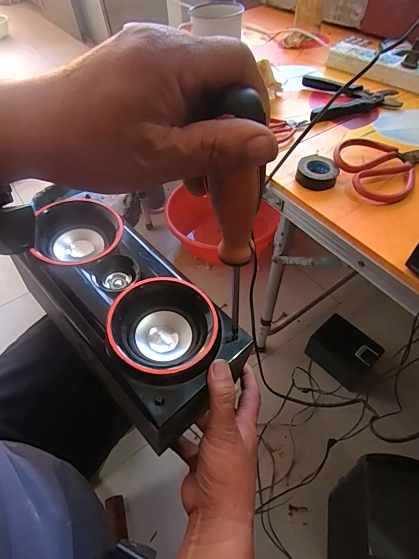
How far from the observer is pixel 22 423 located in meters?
0.38

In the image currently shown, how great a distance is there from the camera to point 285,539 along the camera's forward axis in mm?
643

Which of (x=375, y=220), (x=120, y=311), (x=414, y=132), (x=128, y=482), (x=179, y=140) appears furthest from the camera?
(x=128, y=482)

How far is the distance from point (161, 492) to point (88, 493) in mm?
410

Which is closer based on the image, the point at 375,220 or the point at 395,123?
the point at 375,220

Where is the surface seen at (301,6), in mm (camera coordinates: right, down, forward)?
(205, -609, 759)

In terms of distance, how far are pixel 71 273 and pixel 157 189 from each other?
96.8 centimetres

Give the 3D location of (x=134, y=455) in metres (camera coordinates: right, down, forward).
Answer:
(-0.165, 0.387, 0.750)

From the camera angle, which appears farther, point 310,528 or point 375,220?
point 310,528

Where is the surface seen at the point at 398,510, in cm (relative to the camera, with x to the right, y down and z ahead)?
(23.7, 28.9, 42.7)

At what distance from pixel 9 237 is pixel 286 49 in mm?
761

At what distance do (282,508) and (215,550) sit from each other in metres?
0.52

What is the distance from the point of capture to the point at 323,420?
780 millimetres

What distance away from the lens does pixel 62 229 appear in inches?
15.23

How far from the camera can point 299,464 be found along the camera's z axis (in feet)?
2.39

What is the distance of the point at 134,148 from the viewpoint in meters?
0.16

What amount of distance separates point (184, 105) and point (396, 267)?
30.3cm

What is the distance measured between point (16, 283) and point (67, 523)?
0.98m

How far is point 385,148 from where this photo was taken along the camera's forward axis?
471 millimetres

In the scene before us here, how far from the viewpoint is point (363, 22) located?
2.425 ft

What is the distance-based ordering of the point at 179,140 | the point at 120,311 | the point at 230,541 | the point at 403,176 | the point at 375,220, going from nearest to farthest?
1. the point at 179,140
2. the point at 230,541
3. the point at 120,311
4. the point at 375,220
5. the point at 403,176

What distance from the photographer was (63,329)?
39.2 cm

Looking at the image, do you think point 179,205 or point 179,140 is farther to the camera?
point 179,205
